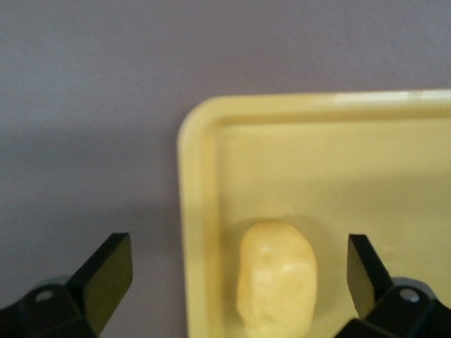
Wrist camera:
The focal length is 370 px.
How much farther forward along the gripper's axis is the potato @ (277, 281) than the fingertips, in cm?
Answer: approximately 10.2 cm
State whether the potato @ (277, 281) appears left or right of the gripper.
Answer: right
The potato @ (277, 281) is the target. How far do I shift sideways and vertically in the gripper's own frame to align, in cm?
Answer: right by 2.1 cm, down by 6.7 cm
